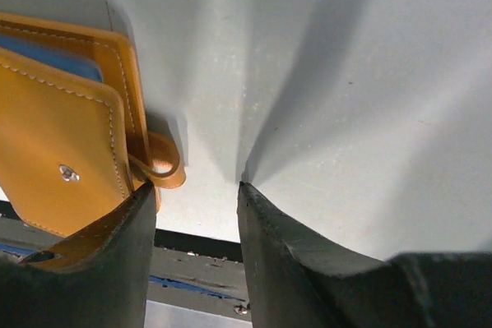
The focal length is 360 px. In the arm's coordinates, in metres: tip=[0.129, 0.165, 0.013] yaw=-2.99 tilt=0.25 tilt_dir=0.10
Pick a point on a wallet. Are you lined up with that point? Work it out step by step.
Wallet: at (71, 151)
Spot straight below the gripper: (199, 178)
Gap right in the image ≈ -0.040 m
Gap up in the image ≈ 0.031 m
Image right, in the arm's axes = (cos(yaw), sin(yaw)) = (cos(-2.99), sin(-2.99)) = (-0.989, -0.151)
Image up, in the arm's axes = (-sin(yaw), cos(yaw)) = (0.151, -0.989)
Move = gap right · image right + gap up · image up = -0.040 · (-0.989, -0.151) + 0.031 · (0.151, -0.989) = (0.044, -0.025) m
New position = tip + move = (0.129, 0.165) + (0.044, -0.025) = (0.173, 0.140) m
Length of the move = √(0.044² + (-0.025)²) = 0.051 m
Lined up (within 0.02 m)? 0.051 ≥ 0.02, so no
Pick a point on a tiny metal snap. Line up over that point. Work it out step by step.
Tiny metal snap: at (69, 175)
Spot straight below the gripper: (199, 178)
Gap right in the image ≈ -0.046 m
Gap up in the image ≈ 0.015 m
Image right, in the arm's axes = (cos(yaw), sin(yaw)) = (cos(-2.99), sin(-2.99)) = (-0.989, -0.151)
Image up, in the arm's axes = (-sin(yaw), cos(yaw)) = (0.151, -0.989)
Move = gap right · image right + gap up · image up = -0.046 · (-0.989, -0.151) + 0.015 · (0.151, -0.989) = (0.048, -0.008) m
New position = tip + move = (0.129, 0.165) + (0.048, -0.008) = (0.177, 0.157) m
Length of the move = √(0.048² + (-0.008)²) = 0.049 m
Lined up already (within 0.02 m)? 0.049 ≥ 0.02, so no
